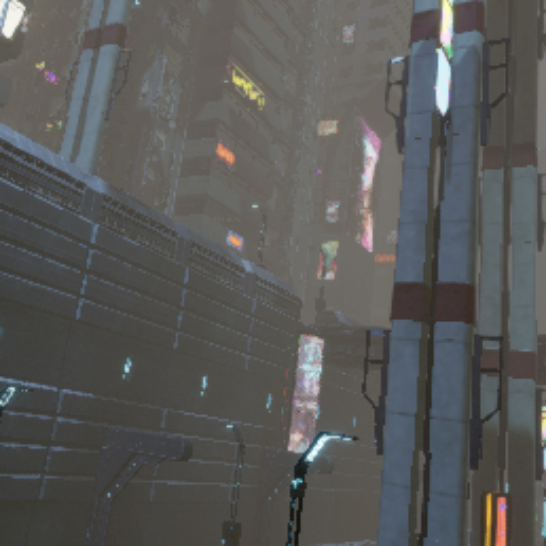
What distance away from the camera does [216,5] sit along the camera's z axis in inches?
2056

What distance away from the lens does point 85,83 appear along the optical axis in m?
29.2

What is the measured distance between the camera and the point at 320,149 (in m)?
75.4

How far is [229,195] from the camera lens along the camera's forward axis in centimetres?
5033

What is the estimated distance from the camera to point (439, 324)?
1928cm

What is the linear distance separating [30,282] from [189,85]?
32828mm

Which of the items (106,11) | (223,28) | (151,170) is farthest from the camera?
(223,28)

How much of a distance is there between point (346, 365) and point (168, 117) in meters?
20.2

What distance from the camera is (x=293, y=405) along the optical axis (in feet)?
121

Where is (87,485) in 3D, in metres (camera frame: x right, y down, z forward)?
(-6.68, 7.45, 24.05)

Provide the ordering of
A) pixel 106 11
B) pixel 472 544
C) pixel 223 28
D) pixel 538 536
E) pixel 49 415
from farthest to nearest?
1. pixel 538 536
2. pixel 223 28
3. pixel 106 11
4. pixel 472 544
5. pixel 49 415

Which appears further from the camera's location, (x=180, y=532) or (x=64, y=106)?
(x=64, y=106)

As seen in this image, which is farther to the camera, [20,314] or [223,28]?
[223,28]

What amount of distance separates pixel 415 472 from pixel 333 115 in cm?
6292

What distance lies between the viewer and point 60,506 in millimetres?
23159

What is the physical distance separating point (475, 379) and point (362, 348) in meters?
20.8

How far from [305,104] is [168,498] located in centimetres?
4424

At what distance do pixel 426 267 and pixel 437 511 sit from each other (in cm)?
642

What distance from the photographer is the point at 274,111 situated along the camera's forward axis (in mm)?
56416

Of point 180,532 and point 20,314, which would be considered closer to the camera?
point 20,314

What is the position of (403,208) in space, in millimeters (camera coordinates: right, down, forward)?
(3739, -2007, 20647)

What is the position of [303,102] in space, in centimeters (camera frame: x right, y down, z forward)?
(262, -1635, 6388)

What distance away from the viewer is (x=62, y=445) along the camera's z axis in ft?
76.1
